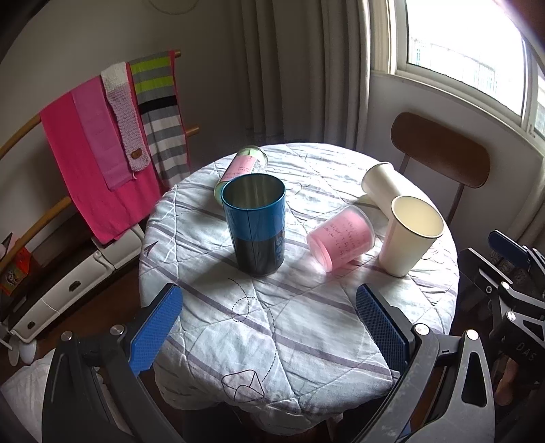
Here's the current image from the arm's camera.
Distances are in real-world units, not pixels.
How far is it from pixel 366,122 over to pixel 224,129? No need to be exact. 98 centimetres
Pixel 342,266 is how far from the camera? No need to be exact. 25 centimetres
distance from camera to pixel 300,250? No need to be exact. 28 centimetres
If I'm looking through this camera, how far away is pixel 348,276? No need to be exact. 24 centimetres
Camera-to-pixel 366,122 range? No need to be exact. 75 centimetres
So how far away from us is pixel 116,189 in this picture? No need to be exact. 81 centimetres
